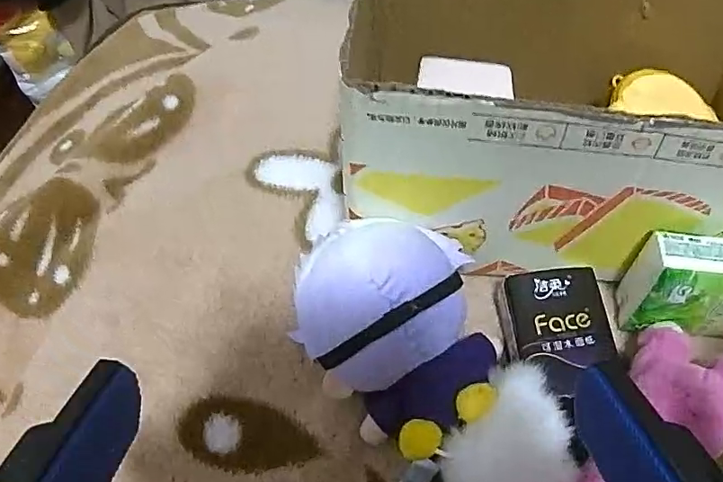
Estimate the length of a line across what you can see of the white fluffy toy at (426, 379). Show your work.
Real size ≈ 6.5 cm
Edges: (362, 423), (490, 338)
Apparent size = √((490 - 362)² + (423 - 338)²) = 154 px
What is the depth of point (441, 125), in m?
0.197
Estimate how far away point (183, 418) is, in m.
0.227
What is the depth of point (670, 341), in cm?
21.5
